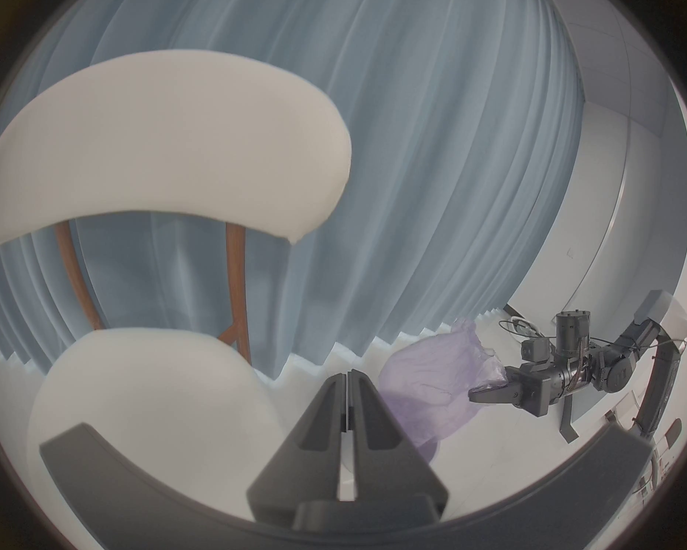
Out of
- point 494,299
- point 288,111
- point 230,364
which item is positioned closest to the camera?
point 288,111

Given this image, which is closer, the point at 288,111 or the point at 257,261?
the point at 288,111

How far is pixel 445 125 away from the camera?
404 millimetres

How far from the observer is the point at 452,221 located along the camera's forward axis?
0.631 metres

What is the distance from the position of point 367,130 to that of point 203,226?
376 millimetres

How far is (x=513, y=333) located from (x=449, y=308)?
1.096 metres

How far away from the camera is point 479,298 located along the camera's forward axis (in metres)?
1.202

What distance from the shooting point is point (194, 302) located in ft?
1.072

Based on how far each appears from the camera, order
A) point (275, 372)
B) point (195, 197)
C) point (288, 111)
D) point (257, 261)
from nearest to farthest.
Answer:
1. point (288, 111)
2. point (195, 197)
3. point (257, 261)
4. point (275, 372)

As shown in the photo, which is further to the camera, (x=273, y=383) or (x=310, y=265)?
(x=273, y=383)

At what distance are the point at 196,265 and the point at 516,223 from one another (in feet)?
4.745

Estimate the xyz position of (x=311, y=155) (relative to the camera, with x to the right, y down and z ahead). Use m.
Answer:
(-0.025, -0.094, 0.134)

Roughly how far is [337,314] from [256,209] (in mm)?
436

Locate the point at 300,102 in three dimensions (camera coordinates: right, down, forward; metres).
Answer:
(-0.035, -0.143, 0.123)

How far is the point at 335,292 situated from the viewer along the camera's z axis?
20.85 inches

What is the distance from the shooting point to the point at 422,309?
91.3 centimetres

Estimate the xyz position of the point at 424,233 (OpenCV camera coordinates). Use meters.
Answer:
(0.237, -0.121, 0.528)

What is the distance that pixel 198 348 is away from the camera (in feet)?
0.738

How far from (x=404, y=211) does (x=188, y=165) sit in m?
0.524

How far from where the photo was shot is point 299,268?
46.1 centimetres

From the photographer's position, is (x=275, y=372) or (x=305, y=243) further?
(x=275, y=372)

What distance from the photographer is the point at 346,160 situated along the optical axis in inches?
5.30

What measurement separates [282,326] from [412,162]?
0.575 meters
